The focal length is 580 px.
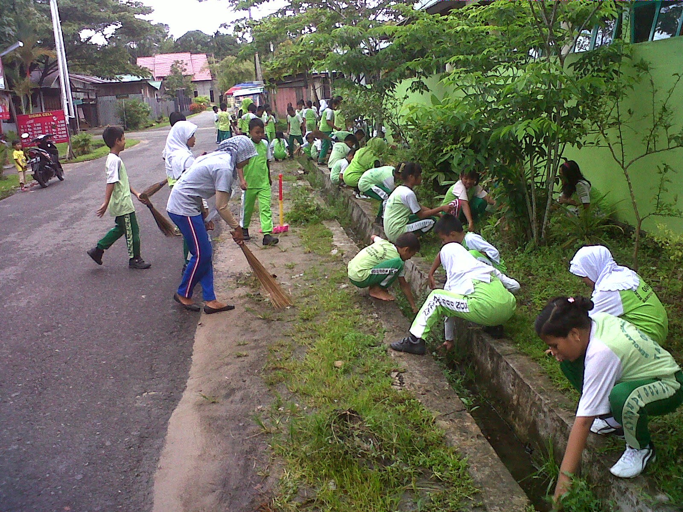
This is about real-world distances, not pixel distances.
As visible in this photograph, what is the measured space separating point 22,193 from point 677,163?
12519 millimetres

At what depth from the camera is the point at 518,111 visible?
202 inches

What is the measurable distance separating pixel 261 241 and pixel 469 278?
4.32 metres

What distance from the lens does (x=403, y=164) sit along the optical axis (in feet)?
26.9

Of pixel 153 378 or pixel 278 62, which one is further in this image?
pixel 278 62

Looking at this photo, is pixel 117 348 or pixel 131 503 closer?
pixel 131 503

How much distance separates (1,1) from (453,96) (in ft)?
61.3

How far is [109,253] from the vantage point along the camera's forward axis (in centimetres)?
744

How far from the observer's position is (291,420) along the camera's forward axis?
3619 millimetres

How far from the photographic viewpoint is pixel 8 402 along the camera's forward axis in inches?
155

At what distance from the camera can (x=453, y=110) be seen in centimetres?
526

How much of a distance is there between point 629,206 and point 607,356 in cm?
405

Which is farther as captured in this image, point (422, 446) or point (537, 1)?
point (537, 1)

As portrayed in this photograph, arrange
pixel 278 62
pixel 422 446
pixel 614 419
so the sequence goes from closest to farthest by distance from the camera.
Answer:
pixel 614 419, pixel 422 446, pixel 278 62

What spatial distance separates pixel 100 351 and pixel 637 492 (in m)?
3.90

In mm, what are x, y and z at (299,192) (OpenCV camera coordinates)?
(-779, -1182, 10766)

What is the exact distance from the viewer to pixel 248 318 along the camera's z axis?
17.4 feet

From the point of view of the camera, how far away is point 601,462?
9.22 feet

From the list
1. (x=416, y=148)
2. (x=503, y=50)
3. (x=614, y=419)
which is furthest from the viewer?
(x=416, y=148)

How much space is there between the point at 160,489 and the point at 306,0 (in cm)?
1587

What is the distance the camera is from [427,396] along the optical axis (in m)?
3.87

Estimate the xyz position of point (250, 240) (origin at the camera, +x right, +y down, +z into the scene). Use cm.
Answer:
(-125, -21, 803)

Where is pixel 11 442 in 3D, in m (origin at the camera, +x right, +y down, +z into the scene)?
(-1.99, 1.12, 3.50)
